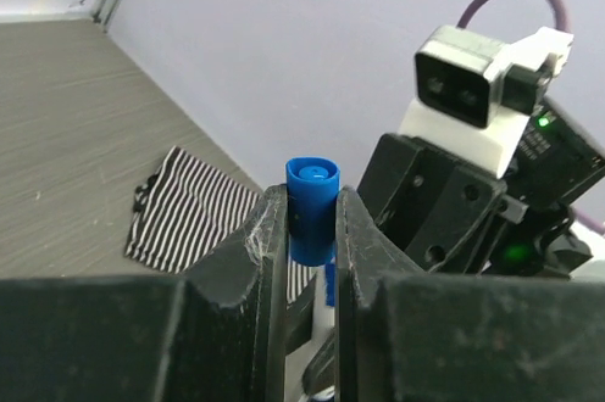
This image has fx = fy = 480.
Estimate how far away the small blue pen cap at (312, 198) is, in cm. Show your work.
Actual size ~ 3.2 cm
Opposite edges: (312, 157), (312, 266)
Size in the image = 266 - 157 = 109 px
Distance = focal length * actual size / size in the image = 480 * 3.2 / 109 = 14.1 cm
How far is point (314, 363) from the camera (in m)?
0.190
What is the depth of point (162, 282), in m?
0.037
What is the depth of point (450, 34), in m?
0.231
